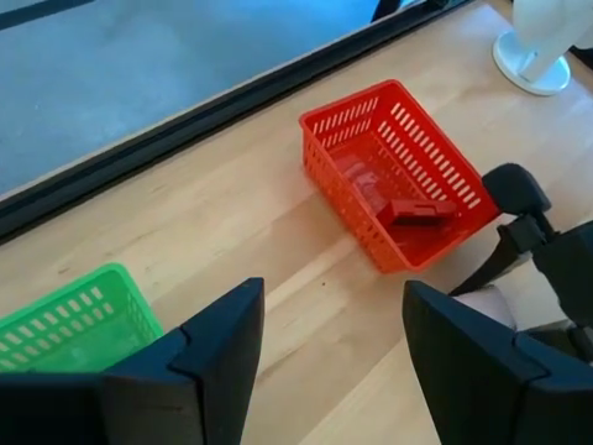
the point at (63,108) camera depth (centimeters): 129
farther one between the point at (276,99) and the point at (552,266): point at (276,99)
the point at (360,145) distance from lens (centimeters): 39
the point at (63,108) to the point at (461,344) dist (centimeters): 150
distance camera to the point at (92,282) (centimeters): 24
the point at (27,219) depth from viewpoint (centimeters): 29
lens-to-point at (461,344) distance (centimeters): 7
